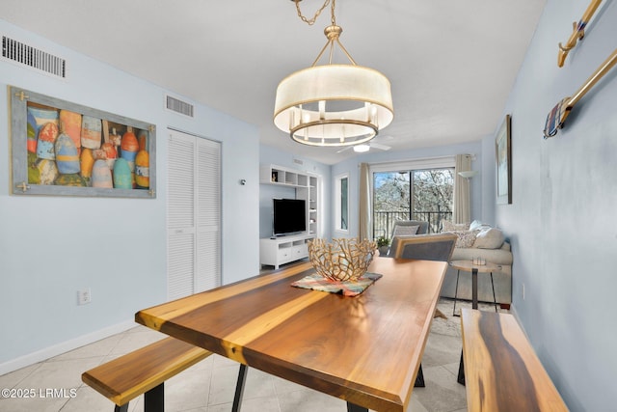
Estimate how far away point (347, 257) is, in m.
1.357
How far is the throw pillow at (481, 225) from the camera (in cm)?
455.5
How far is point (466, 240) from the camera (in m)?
3.426
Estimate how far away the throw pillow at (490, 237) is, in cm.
327.3
